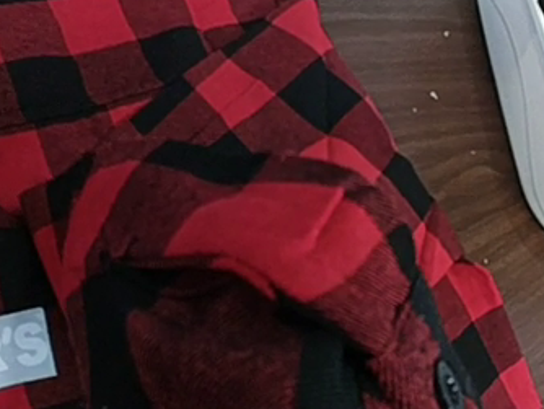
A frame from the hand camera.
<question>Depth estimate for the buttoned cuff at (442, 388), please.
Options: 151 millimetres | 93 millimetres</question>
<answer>93 millimetres</answer>
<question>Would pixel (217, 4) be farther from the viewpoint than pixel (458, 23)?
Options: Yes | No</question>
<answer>No</answer>
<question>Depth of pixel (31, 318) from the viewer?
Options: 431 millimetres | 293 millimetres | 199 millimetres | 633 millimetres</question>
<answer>199 millimetres</answer>
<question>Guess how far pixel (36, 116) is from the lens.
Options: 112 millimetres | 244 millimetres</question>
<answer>244 millimetres</answer>
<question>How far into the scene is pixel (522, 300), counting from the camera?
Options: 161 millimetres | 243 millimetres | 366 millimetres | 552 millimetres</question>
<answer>366 millimetres</answer>
